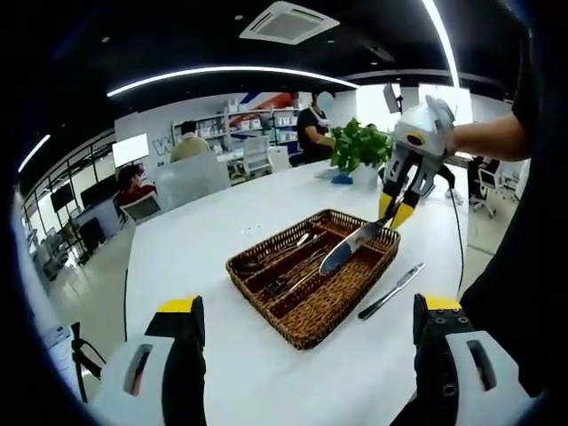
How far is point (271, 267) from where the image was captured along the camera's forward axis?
37.9cm

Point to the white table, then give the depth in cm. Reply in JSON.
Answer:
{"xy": [222, 213], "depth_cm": 76.0}

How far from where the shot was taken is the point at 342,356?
232 mm

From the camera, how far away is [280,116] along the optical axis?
4.895 m

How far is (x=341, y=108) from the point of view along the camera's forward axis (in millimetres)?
5420

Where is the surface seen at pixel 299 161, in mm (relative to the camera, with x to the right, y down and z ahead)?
(-14, -569, 1812)

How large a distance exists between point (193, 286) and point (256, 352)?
244mm

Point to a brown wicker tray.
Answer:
[238, 271]

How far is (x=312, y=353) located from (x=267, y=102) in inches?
231.03

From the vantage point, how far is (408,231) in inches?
20.15

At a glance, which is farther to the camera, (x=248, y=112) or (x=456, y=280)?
(x=248, y=112)

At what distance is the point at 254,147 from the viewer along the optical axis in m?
2.652

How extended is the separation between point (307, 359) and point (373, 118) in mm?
5935

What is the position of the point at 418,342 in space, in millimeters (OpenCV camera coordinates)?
(61, 65, 67)

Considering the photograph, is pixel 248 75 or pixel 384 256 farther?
pixel 248 75

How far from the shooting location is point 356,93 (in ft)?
15.785

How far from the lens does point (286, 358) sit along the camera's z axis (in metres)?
0.236

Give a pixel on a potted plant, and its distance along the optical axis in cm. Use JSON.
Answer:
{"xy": [358, 146], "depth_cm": 76.3}

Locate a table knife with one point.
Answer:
(351, 247)

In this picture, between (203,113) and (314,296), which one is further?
(203,113)

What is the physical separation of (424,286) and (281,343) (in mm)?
311
